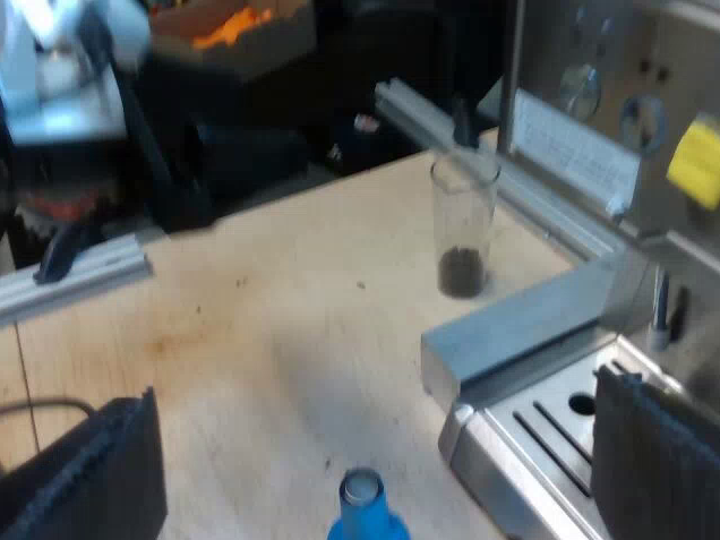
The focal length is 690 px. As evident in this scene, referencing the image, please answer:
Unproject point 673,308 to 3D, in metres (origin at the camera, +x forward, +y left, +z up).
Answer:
(0.406, -0.184, -0.023)

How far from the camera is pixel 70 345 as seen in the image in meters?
0.57

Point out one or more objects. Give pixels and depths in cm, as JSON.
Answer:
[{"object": "tamper", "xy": [363, 508], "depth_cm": 36.3}, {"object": "espresso machine", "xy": [610, 101], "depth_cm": 24.7}]

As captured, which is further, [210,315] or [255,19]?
[255,19]

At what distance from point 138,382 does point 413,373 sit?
0.694ft

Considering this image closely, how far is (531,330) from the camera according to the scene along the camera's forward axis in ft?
1.56

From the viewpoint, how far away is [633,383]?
0.318 feet

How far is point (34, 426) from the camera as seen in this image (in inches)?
20.12

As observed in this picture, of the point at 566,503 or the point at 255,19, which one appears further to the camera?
the point at 255,19

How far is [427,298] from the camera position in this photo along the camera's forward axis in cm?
58.3

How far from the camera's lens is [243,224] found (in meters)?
0.69

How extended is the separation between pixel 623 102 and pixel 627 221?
0.147 ft

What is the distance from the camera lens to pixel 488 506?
41.5cm

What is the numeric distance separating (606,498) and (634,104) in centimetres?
17.3

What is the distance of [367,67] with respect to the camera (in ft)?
3.85

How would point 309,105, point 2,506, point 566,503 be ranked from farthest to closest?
point 309,105 → point 566,503 → point 2,506

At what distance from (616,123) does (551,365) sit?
0.760 ft

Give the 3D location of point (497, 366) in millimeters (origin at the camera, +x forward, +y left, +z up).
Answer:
(455, -91, -64)
